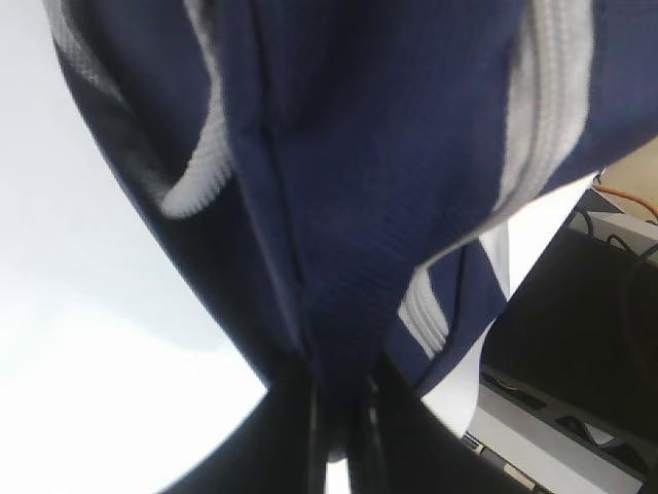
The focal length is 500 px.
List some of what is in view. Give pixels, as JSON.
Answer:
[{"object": "navy fabric", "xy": [370, 206]}]

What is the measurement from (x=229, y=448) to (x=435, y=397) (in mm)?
278

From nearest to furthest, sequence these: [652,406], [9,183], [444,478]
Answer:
[444,478] < [9,183] < [652,406]

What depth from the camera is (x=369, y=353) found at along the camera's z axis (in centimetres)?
9.9

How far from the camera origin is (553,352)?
2.253 ft

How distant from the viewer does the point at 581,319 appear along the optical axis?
69.2 centimetres

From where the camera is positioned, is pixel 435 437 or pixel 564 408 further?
pixel 564 408

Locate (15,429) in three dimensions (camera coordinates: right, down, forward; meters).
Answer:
(-0.174, 0.111, 0.284)

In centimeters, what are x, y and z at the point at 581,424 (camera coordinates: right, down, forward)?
(33.3, 25.6, 67.4)

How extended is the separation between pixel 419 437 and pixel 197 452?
0.26 m

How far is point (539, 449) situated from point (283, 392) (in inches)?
31.15

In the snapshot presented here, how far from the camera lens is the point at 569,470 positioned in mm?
713

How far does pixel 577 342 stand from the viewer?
67.9cm

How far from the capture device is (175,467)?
30.0cm

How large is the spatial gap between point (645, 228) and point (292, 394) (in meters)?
0.90

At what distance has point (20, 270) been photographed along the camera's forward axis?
0.897 ft

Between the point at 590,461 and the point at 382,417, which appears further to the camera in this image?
the point at 590,461

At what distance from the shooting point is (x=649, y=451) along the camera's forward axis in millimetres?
588
